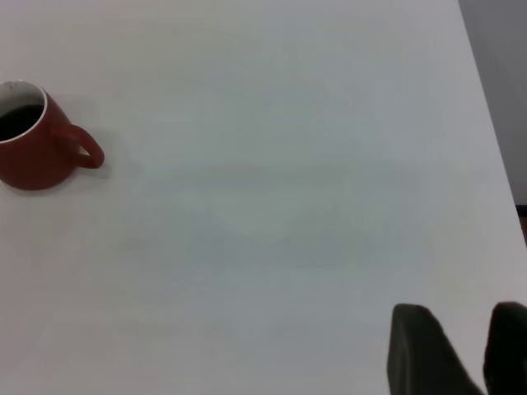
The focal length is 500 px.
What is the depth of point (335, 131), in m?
0.57
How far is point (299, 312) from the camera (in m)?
0.47
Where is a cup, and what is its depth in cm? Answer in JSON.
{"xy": [37, 155], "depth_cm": 48.9}
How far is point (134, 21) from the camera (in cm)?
65.4
